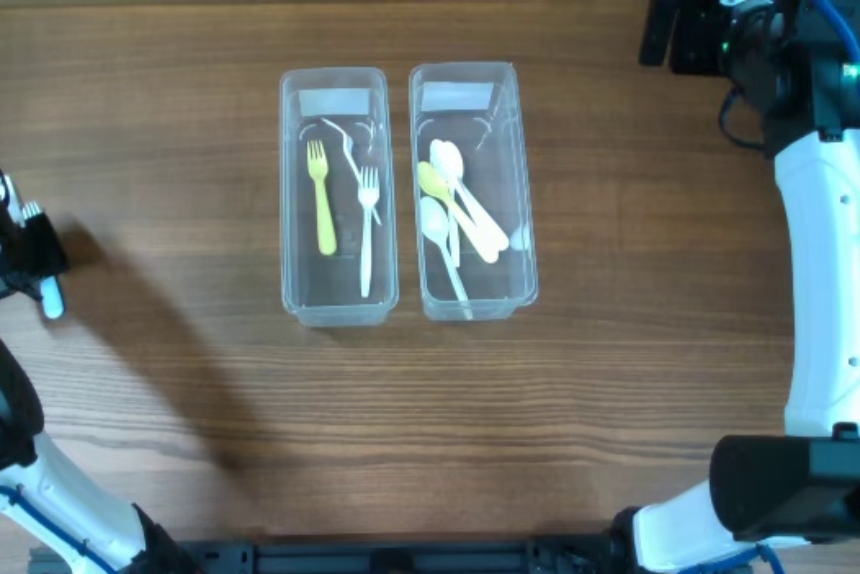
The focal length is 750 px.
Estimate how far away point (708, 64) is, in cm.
61.0
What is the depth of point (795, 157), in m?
0.454
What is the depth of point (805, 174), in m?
0.448
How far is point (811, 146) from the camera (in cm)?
43.9
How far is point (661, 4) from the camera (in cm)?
60.7
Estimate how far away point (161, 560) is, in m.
0.699
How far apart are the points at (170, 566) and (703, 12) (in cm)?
67.5
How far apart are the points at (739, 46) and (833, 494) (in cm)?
31.8
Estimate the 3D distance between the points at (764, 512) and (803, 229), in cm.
17.2
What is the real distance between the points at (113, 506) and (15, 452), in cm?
17.8
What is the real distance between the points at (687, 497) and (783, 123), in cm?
29.8
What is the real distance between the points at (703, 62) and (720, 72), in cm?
1.7
